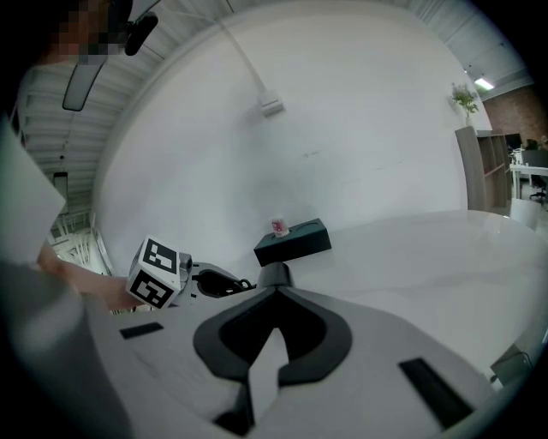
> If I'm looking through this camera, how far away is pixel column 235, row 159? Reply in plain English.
Looks like 20.2 inches.
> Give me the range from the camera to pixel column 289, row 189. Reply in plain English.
I'd say 19.8 inches.
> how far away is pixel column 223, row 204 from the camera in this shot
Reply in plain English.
Close to 22.3 inches.
